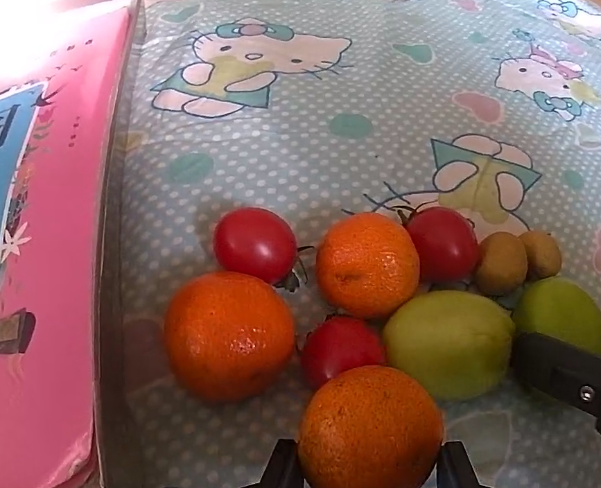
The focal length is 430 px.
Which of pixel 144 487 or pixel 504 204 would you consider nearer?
pixel 144 487

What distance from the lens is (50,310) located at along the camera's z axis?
0.471 feet

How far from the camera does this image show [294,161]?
199mm

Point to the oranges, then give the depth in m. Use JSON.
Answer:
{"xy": [229, 335], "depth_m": 0.124}

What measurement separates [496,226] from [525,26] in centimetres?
27.9

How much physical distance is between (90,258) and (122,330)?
3.3 cm

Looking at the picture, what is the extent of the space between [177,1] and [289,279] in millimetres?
263

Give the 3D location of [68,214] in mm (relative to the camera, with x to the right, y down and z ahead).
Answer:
(-101, -18, 167)

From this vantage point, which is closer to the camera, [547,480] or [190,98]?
[547,480]

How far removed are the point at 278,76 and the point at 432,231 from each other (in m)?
0.136

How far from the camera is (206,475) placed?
0.124 metres

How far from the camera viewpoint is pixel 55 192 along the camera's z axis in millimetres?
173

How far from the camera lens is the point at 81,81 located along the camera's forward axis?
0.217 meters

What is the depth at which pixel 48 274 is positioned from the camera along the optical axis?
0.152m

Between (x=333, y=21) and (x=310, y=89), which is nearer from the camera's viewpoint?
(x=310, y=89)

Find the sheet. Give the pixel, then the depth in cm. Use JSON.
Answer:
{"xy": [521, 96], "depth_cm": 26.0}

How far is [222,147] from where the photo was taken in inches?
7.86

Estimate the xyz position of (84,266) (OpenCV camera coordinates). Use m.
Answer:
(-0.085, 0.004, 0.154)

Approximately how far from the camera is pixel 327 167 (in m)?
0.199
